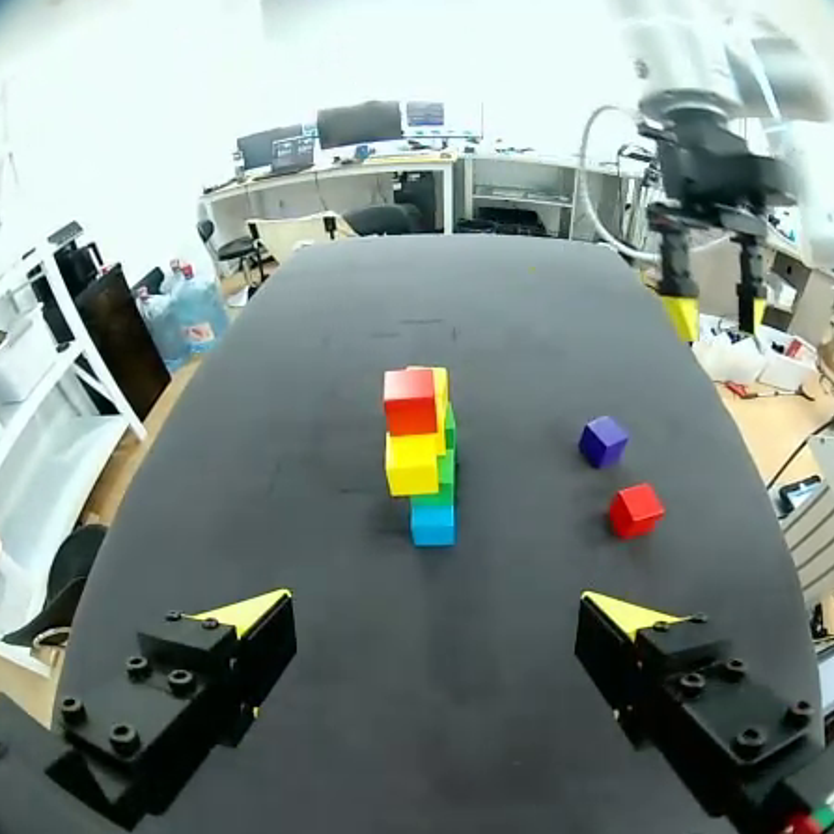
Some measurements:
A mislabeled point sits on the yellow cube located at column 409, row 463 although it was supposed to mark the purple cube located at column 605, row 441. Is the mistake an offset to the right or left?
left

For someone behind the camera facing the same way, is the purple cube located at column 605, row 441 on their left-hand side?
no

